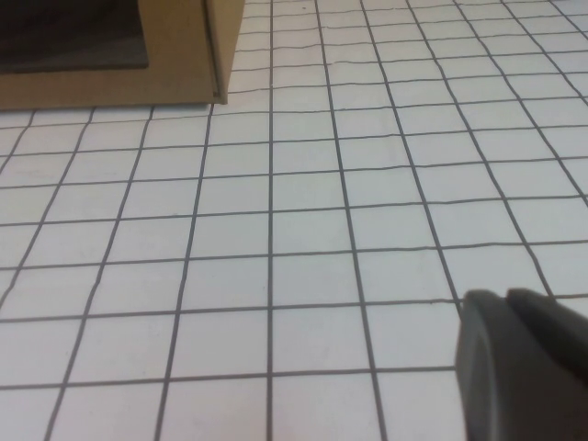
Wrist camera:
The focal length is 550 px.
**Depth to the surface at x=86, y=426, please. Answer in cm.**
Around 24.4 centimeters

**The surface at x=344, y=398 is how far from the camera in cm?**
Around 24.8 centimeters

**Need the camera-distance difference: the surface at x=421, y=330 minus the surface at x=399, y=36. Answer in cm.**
Around -26.1 centimeters

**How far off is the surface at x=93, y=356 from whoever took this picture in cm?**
Around 27.2 centimeters

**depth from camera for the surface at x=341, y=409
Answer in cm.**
Around 24.4 centimeters

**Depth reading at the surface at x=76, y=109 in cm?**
Around 45.7 centimeters

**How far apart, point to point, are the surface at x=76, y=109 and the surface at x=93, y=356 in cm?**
Around 25.6 centimeters

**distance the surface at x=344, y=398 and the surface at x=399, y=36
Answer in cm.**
Around 39.4 centimeters

